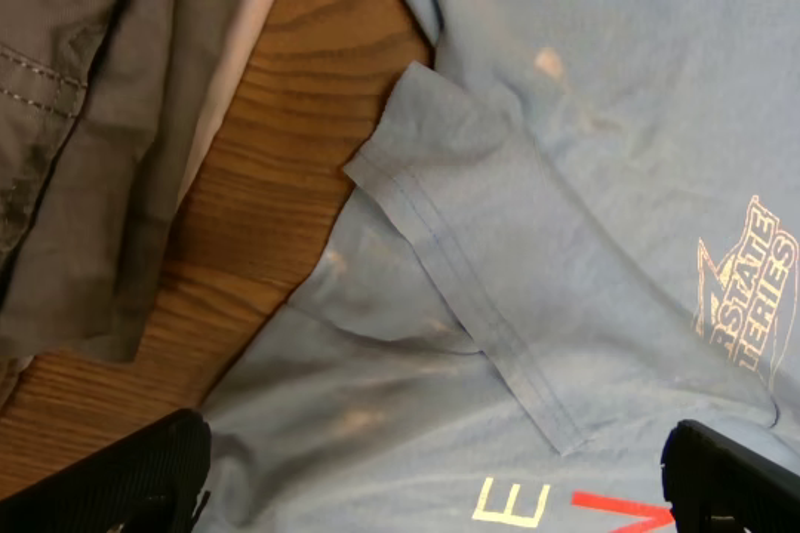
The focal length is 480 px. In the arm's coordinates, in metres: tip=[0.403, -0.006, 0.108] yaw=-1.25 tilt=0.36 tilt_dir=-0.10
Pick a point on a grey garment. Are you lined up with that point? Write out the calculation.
Grey garment: pixel (74, 296)
Where the gripper would land: (398, 311)
Error right in the image ≈ -0.092 m
Error up in the image ≈ 0.020 m
Image right, in the arm's axes = (cos(yaw), sin(yaw)) = (cos(-1.25), sin(-1.25)) = (0.315, -0.949)
Image up, in the arm's axes = (-sin(yaw), cos(yaw)) = (0.949, 0.315)
Move = error right × image right + error up × image up = -0.092 × (0.315, -0.949) + 0.020 × (0.949, 0.315) = (-0.010, 0.094) m
New position = tip + move = (0.403, -0.006) + (-0.010, 0.094) = (0.393, 0.088) m
Distance to move = √((-0.010)² + 0.094²) = 0.095 m
Lined up (within 0.02 m)? 0.095 ≥ 0.02, so no
